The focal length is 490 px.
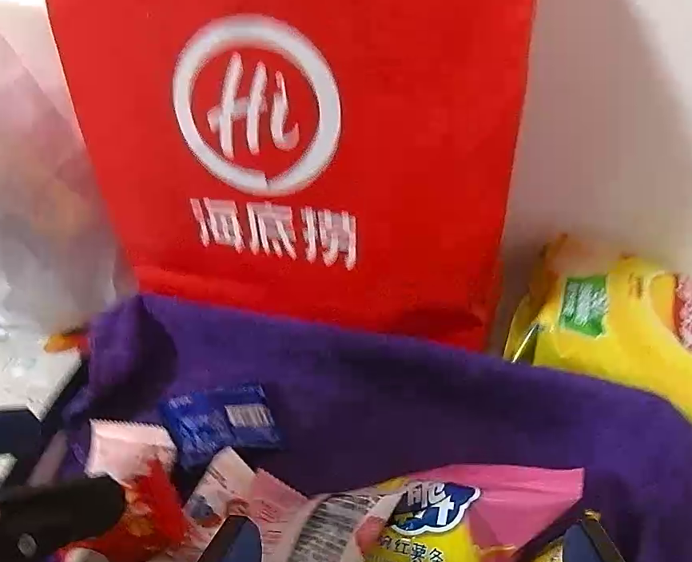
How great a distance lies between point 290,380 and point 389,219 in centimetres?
10.9

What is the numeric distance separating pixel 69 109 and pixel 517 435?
13.96 inches

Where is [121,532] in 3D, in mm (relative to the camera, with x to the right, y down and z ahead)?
(-94, 94, 165)

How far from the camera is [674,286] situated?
25.8 cm

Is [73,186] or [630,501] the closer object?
[630,501]

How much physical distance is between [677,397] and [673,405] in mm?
13

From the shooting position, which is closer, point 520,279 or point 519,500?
point 519,500

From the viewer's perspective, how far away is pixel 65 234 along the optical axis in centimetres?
29.3

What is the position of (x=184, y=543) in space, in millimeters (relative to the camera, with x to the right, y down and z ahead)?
(-70, 102, 173)

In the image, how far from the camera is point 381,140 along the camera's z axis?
0.194 meters

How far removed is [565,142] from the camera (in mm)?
271

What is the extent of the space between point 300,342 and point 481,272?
10.6 centimetres

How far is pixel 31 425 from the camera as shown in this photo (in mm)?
162

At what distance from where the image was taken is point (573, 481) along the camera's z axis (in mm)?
152

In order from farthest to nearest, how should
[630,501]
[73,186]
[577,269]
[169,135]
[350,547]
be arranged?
[73,186], [577,269], [169,135], [630,501], [350,547]

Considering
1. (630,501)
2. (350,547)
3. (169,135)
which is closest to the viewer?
(350,547)

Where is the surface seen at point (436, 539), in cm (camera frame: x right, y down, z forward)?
(2.7, 7.9, 13.4)

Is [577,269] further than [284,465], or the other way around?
[577,269]

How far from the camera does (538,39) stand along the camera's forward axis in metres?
0.239

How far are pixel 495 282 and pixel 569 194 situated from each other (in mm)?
113

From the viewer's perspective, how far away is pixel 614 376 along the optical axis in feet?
0.741

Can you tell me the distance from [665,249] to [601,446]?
0.515 feet

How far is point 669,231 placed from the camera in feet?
0.904
